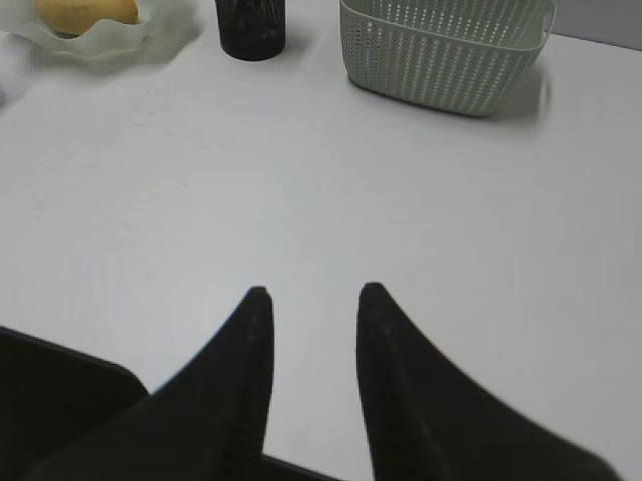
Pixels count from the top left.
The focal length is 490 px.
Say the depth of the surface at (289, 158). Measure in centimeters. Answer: 45.6
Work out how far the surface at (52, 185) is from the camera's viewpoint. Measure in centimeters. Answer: 42.3
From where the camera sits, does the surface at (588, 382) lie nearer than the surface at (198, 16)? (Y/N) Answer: Y
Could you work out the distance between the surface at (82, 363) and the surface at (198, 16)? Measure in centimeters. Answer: 42.4
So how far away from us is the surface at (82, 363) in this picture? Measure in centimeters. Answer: 33.2
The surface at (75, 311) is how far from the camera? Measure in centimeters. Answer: 35.5
